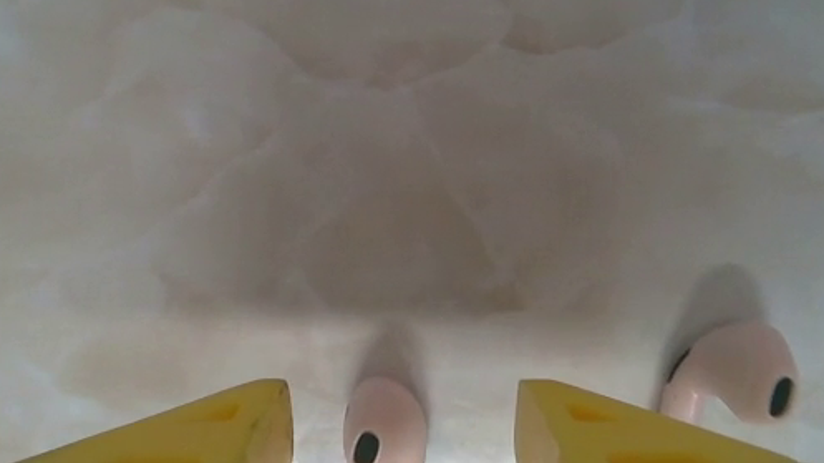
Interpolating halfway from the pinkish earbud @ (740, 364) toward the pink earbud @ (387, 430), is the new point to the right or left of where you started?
left
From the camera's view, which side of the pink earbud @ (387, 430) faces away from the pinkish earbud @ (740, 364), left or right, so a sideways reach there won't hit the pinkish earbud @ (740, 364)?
left
